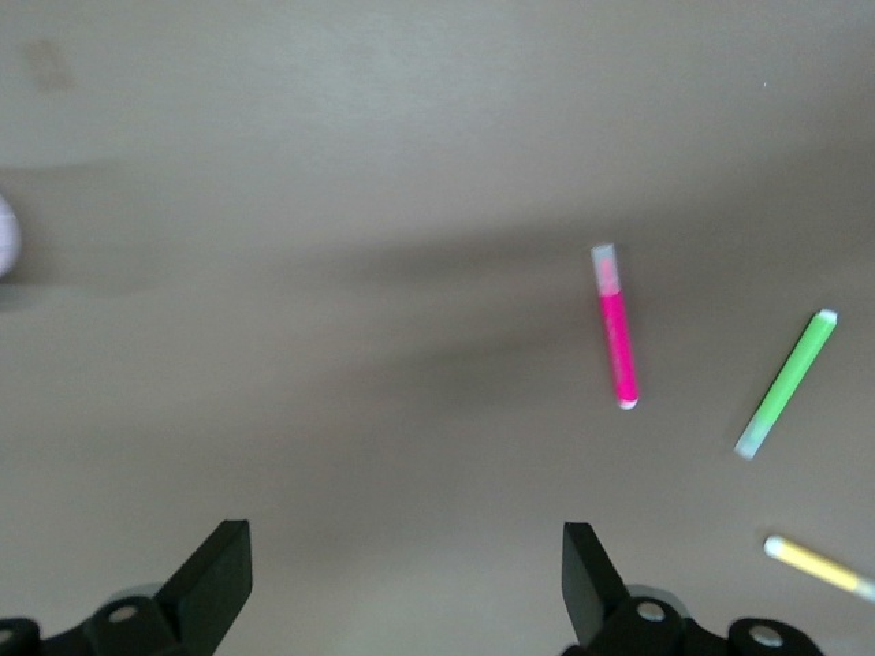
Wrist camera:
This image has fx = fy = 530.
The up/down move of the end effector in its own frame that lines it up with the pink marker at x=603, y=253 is 10.1 centimeters up.
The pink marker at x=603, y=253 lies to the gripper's right.
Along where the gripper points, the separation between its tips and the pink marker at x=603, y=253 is 23.1 centimeters.
